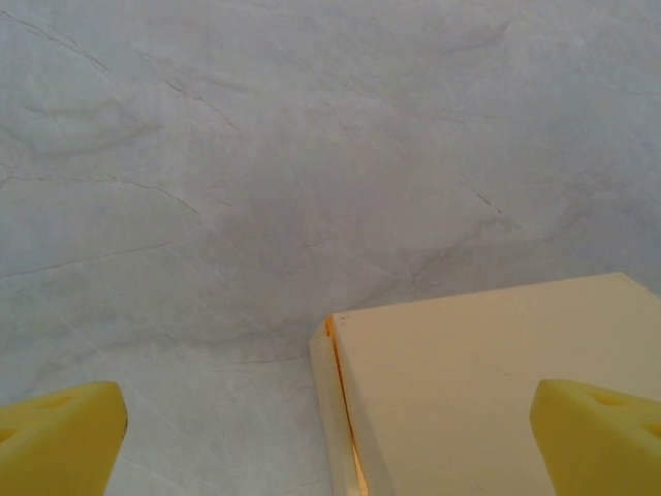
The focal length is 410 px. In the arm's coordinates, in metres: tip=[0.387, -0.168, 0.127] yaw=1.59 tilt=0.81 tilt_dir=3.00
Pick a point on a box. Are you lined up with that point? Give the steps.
Box: at (496, 393)
Spot straight below the gripper: (289, 397)
Offset right in the picture ≈ 0.065 m
Offset up in the picture ≈ 0.002 m
Picture right, in the arm's axes = (cos(yaw), sin(yaw)) = (cos(1.59), sin(1.59)) = (-0.019, 1.000)
Picture up, in the arm's axes = (-sin(yaw), cos(yaw)) = (-1.000, -0.019)
Move = offset right * picture right + offset up * picture up = 0.065 * (-0.019, 1.000) + 0.002 * (-1.000, -0.019) = (-0.003, 0.065) m
Goal = tip + move = (0.387, -0.168) + (-0.003, 0.065) = (0.384, -0.103) m
Distance to move = sqrt((-0.003)^2 + 0.065^2) = 0.065 m
Lined up (within 0.02 m)? 0.065 >= 0.02, so no
